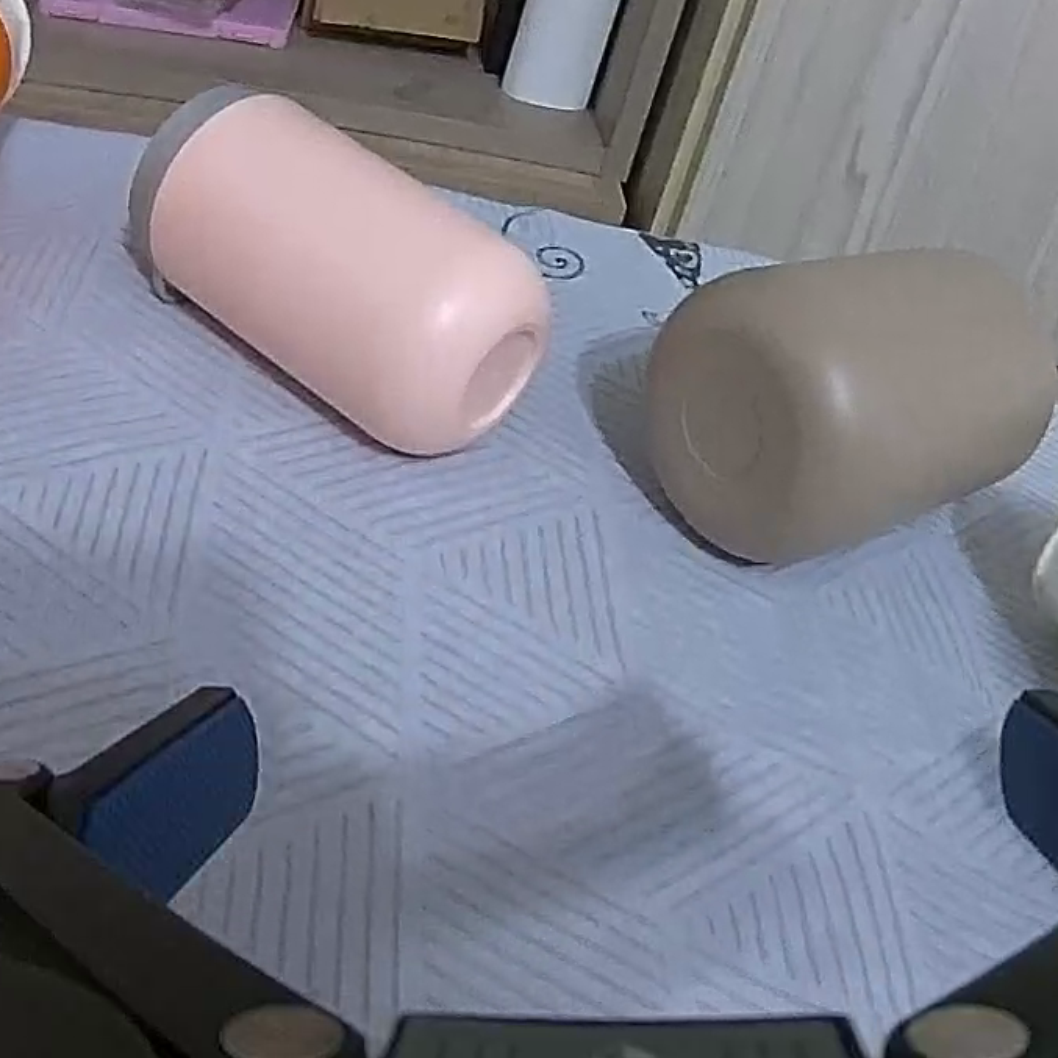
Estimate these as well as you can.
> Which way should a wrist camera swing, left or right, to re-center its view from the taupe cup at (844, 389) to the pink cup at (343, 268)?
Left
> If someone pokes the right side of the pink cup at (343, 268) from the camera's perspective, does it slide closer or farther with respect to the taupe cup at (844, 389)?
Farther
